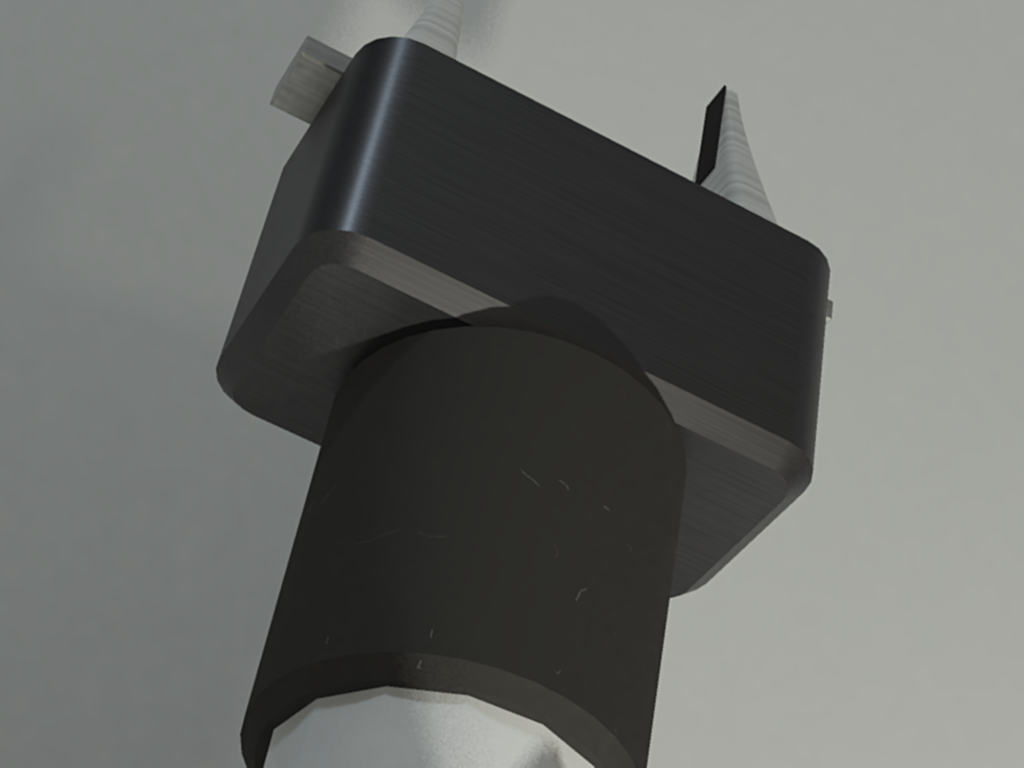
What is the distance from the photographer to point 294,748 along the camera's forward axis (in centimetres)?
34.6

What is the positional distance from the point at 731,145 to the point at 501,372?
0.397ft

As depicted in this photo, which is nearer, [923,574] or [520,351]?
[520,351]

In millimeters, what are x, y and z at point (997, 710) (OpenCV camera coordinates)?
(116, 78, 543)

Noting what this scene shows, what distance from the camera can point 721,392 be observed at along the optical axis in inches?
16.02

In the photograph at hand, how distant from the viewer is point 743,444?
0.406 meters

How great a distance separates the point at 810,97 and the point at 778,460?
0.296 m

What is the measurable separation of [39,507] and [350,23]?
202 millimetres

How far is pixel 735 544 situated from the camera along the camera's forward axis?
425 millimetres

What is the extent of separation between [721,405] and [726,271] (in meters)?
0.033

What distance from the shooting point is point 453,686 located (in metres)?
0.341

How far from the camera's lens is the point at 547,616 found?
351mm

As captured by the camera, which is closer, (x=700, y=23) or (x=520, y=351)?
(x=520, y=351)

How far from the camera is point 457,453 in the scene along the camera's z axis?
369mm

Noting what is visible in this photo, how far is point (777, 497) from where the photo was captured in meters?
0.413

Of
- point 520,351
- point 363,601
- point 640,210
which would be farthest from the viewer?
point 640,210

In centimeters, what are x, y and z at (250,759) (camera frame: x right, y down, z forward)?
(-4.2, 6.1, 36.7)

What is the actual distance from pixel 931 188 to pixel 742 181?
20.4cm

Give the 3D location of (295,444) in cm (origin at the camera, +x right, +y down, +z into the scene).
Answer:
(-5.7, 1.6, 59.9)

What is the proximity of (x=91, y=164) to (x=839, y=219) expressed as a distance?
0.219m

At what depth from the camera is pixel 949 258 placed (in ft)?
2.098

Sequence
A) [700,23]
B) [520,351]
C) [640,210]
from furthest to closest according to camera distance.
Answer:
[700,23]
[640,210]
[520,351]

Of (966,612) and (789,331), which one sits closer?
(789,331)
